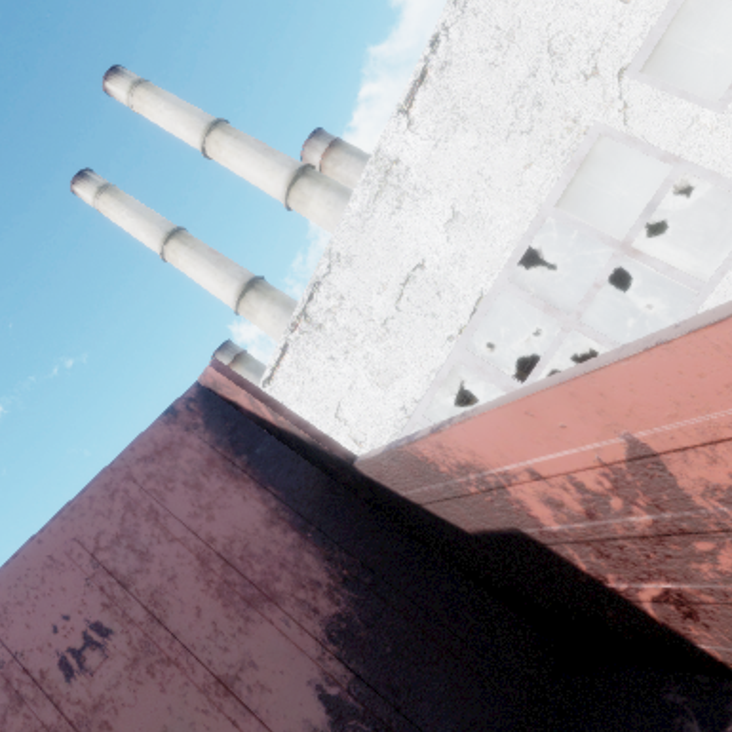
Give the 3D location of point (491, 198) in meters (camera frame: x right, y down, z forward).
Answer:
(1.89, -2.65, 9.64)

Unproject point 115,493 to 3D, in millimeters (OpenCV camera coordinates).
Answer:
(-1455, 725, 3412)

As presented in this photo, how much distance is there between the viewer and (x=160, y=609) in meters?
3.11

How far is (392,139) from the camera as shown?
9934mm

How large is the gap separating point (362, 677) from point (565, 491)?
1.44 meters

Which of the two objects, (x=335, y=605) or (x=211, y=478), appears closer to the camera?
(x=335, y=605)

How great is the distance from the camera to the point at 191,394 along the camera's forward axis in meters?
3.84

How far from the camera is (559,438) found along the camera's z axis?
2232 millimetres

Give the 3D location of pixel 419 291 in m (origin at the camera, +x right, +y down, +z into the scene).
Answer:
(0.83, -1.29, 10.40)

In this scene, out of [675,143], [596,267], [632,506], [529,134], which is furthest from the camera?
[596,267]

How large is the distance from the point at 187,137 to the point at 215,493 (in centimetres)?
3397

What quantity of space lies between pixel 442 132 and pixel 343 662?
27.7 feet

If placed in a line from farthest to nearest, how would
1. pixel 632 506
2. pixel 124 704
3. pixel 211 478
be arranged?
1. pixel 211 478
2. pixel 124 704
3. pixel 632 506

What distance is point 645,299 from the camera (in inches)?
1029

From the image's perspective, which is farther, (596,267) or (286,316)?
(286,316)

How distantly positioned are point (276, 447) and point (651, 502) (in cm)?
210

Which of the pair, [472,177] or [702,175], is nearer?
[702,175]

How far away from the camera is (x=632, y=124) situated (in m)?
8.79

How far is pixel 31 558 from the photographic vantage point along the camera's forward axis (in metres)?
3.16

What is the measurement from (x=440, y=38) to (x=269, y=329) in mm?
25406

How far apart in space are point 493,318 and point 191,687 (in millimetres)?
26485

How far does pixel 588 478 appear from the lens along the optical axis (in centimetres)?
229

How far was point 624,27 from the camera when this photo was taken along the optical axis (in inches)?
336
